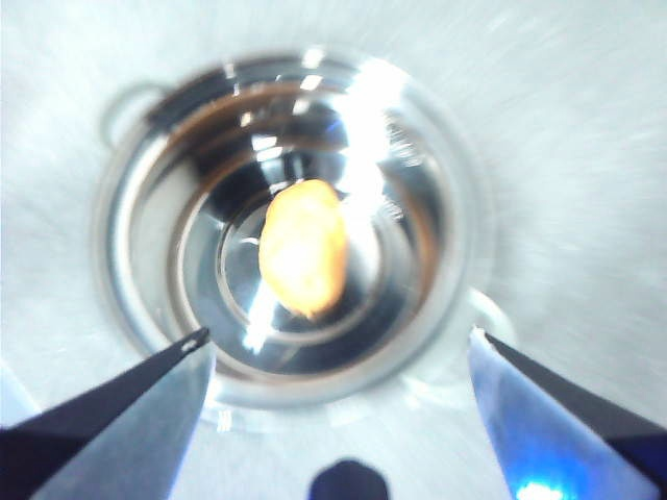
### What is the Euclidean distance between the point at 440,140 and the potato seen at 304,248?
11.0 centimeters

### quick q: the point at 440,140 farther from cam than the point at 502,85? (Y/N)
N

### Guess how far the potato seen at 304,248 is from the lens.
30.7 centimeters

